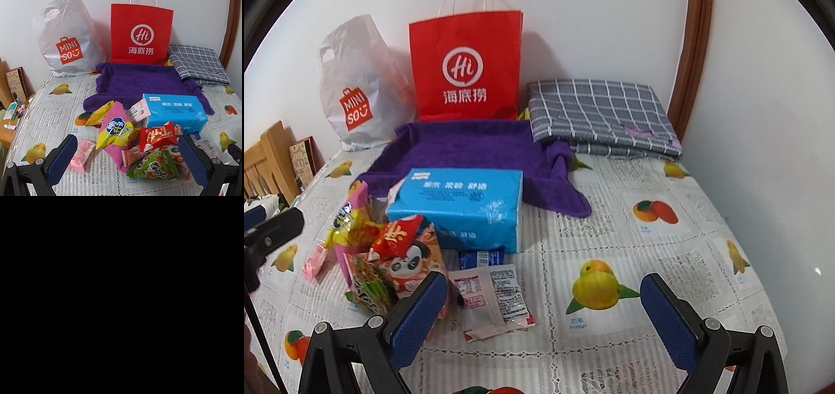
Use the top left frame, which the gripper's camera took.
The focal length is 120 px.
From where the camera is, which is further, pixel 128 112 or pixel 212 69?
pixel 212 69

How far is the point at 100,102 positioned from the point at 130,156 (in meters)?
0.157

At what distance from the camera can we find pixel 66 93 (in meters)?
0.368

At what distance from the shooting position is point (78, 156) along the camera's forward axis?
0.193m

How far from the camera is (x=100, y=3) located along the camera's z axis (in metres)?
0.395

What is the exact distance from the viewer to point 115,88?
383 millimetres

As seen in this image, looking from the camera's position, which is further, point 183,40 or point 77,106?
point 183,40

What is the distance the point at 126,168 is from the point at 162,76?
1.184ft

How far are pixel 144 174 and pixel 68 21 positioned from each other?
0.433 m

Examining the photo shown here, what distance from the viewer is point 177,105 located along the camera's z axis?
0.815ft

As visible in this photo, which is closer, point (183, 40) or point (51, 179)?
point (51, 179)

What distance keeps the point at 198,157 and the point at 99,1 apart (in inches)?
22.86

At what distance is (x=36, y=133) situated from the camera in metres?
0.246

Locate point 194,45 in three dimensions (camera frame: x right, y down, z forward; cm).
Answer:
(39.8, -29.1, 52.5)

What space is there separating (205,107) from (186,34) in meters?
0.411

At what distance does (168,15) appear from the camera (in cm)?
33.3

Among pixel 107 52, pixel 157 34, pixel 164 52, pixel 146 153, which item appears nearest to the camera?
pixel 146 153

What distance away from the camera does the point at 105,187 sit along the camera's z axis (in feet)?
0.553

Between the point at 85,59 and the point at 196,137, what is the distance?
42.0 cm

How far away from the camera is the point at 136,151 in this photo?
0.647 ft

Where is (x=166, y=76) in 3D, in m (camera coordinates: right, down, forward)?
(0.182, -0.088, 0.451)

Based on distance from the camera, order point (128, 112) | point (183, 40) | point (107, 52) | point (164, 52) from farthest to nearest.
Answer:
point (183, 40) > point (107, 52) > point (164, 52) > point (128, 112)

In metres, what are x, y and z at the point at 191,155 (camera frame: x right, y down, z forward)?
(0.055, 0.045, 0.075)
